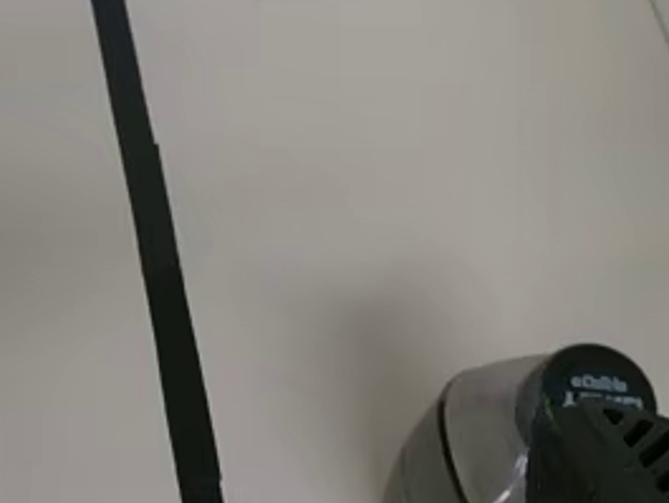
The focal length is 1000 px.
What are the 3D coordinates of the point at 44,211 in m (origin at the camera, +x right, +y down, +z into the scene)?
(-0.142, -0.020, 0.483)

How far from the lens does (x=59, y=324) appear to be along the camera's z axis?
45.7cm

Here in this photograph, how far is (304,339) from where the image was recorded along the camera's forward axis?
475 mm

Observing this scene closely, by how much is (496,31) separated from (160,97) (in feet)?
0.638

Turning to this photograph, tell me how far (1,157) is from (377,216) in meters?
0.191

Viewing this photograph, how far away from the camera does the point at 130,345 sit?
45.8cm

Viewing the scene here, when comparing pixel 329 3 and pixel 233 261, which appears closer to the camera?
pixel 233 261

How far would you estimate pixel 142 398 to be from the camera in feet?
1.469

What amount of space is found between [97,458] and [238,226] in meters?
0.136

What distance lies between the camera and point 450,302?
49.8cm

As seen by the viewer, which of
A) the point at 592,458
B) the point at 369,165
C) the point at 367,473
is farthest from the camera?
the point at 369,165

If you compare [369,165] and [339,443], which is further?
[369,165]

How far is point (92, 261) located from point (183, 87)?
0.112 m

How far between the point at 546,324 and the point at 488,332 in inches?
1.21

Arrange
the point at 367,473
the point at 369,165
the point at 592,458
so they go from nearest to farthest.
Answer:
the point at 592,458
the point at 367,473
the point at 369,165

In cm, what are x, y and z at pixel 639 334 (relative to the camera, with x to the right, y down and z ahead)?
(15.3, 4.3, 50.9)

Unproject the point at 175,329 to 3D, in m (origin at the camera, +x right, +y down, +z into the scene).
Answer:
(-0.075, 0.037, 0.466)

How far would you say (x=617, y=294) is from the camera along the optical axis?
1.697 ft

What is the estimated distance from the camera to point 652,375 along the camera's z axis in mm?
500

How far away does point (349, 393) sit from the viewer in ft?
1.532

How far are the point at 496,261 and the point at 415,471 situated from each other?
165mm

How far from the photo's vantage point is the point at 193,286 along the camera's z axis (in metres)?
0.478
